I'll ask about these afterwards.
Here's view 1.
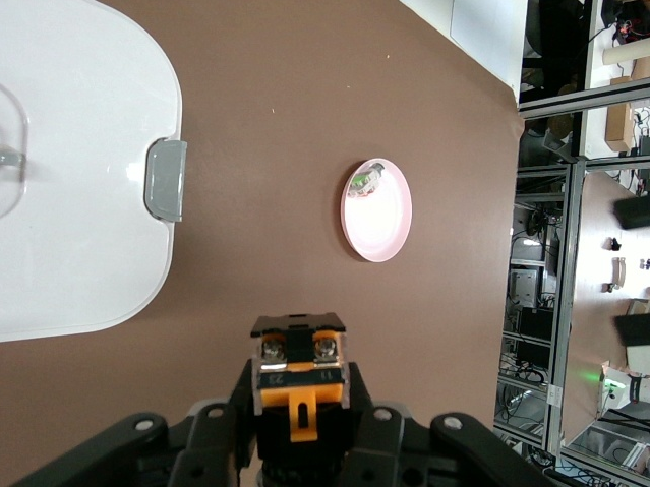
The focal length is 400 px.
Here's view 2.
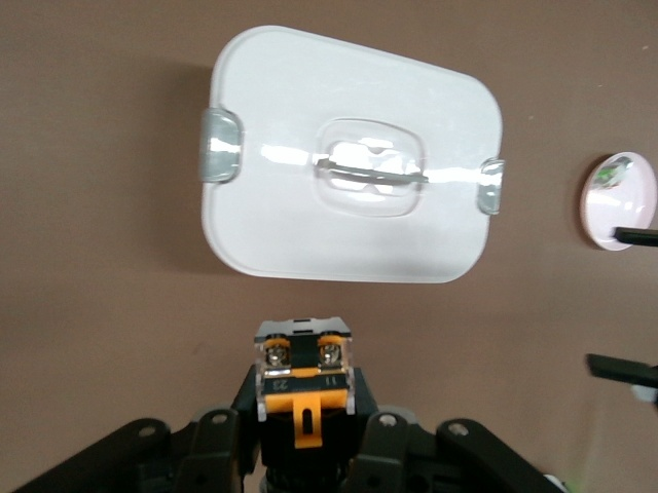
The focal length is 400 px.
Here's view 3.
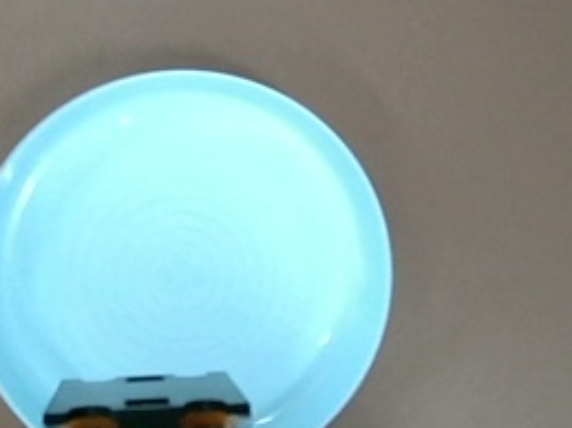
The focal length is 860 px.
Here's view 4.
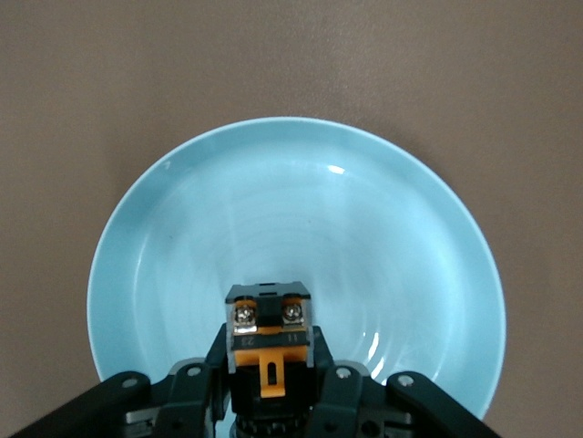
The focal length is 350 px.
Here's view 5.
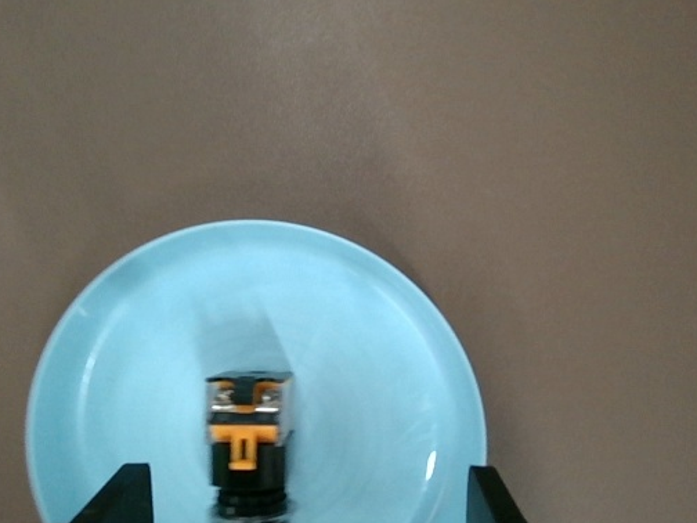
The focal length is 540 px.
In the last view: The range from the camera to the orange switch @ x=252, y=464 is 195 millimeters.
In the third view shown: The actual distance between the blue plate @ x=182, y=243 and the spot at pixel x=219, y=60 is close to 84 millimeters.
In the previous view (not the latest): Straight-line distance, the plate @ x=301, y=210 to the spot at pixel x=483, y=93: 96 millimeters.
